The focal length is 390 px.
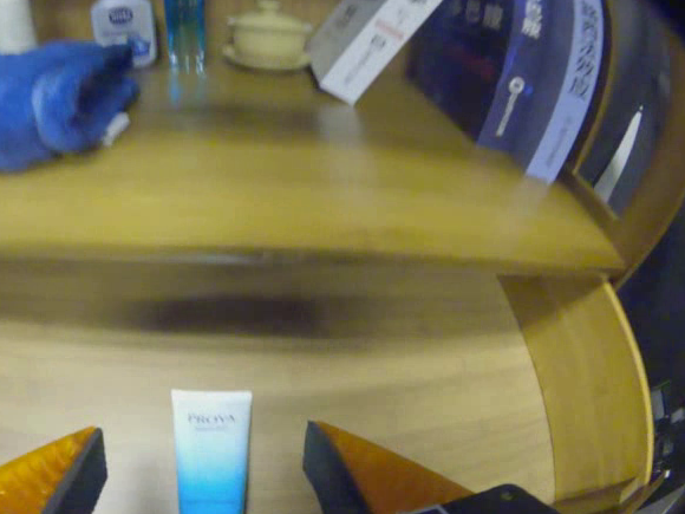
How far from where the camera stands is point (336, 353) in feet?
0.856

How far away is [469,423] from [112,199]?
0.276 meters

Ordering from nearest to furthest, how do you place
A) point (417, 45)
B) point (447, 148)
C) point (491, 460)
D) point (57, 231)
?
point (57, 231) < point (491, 460) < point (447, 148) < point (417, 45)

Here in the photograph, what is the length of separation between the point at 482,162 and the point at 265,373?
0.772 feet

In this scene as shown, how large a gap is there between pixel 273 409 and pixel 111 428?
0.333 feet

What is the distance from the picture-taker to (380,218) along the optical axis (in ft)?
0.621

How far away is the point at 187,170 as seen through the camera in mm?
182

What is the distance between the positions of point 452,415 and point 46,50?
15.37 inches

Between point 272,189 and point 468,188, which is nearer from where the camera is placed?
point 272,189

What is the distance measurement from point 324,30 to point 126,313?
0.379 metres

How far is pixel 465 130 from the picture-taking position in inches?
12.33

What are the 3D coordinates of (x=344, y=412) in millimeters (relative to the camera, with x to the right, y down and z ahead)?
(7, 112, 230)

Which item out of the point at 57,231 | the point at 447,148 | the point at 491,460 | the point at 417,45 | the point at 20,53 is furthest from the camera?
the point at 417,45

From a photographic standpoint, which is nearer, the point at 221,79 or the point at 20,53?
the point at 20,53

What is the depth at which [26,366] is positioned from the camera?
0.182 m

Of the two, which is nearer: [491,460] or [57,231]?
[57,231]

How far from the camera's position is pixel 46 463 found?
0.076 m

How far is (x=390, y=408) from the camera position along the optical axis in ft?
0.789

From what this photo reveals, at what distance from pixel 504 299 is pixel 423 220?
19.8 centimetres

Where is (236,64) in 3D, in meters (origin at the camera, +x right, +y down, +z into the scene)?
(-0.087, -0.226, 0.338)

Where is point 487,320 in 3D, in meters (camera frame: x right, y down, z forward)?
(0.131, 0.058, 0.321)

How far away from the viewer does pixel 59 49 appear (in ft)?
0.522

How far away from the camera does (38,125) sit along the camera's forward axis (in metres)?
0.132
